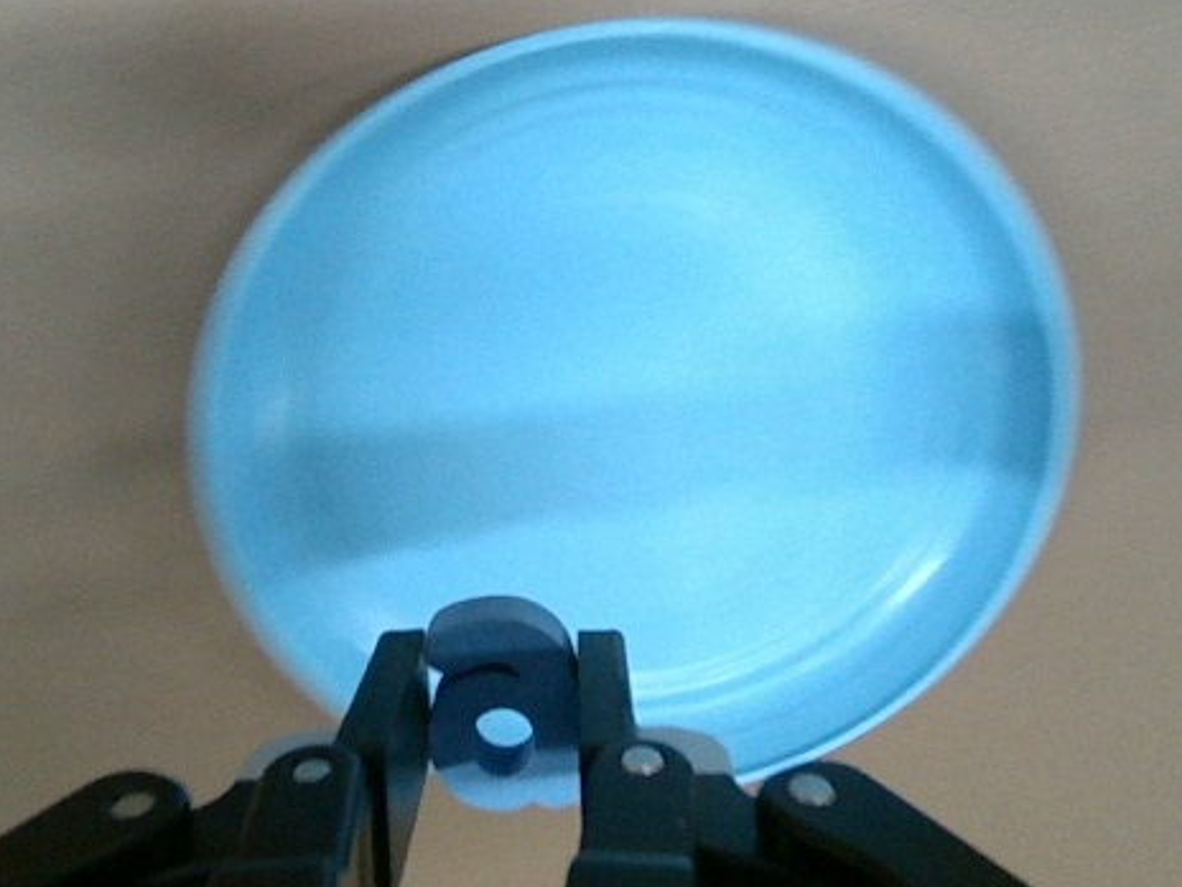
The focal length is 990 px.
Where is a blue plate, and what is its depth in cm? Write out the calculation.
Position in the image: (653, 327)
Edge pixels: (210, 314), (1070, 453)
Span in the image = √((1070 - 210)² + (453 - 314)²) = 871 px
Real span ≈ 19.4 cm
Distance = focal length · real span / span in the image = 990 · 19.4 / 871 = 22.1 cm
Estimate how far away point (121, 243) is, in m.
0.224
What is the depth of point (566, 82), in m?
0.205
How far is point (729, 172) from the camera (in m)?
0.218
